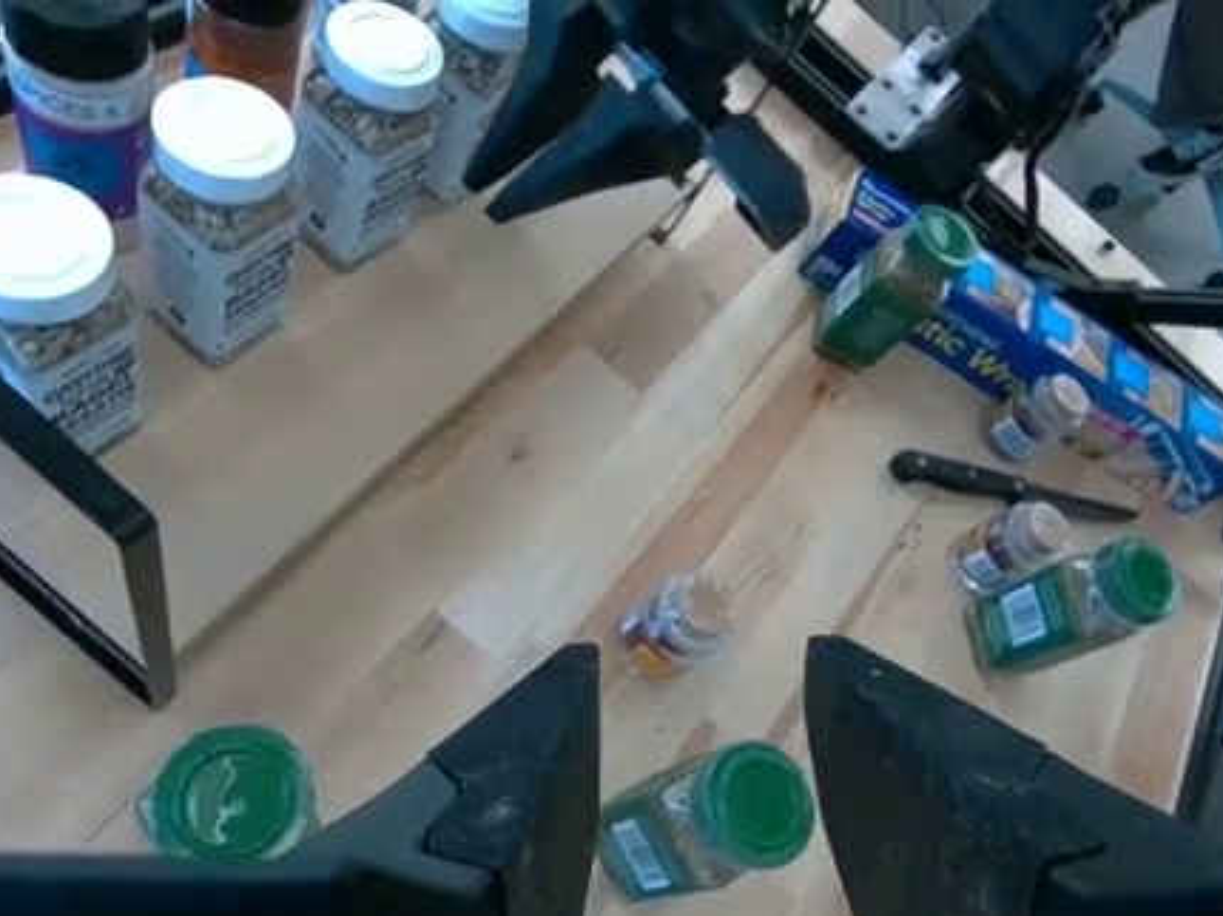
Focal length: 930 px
Suppose the white-capped jar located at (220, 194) gets towed away from the white cap located at (24, 243). Which side of the white-capped jar is at the front, left or right?
right
Would it be false to say the white-capped jar is to the left of the white cap located at (24, 243) from the camera's view?
yes
